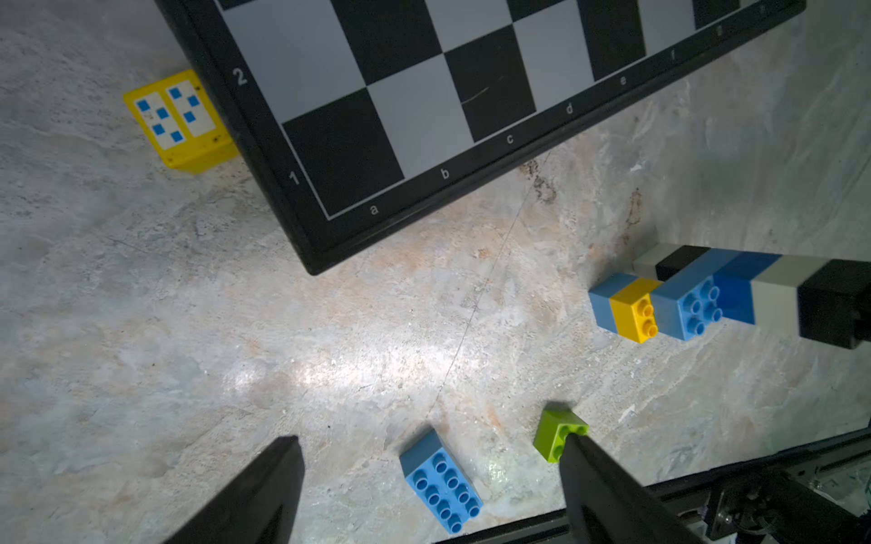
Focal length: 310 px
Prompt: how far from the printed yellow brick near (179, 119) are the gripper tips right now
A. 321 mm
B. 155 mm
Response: B.

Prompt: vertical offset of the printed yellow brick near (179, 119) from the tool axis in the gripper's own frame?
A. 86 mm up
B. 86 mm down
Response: A.

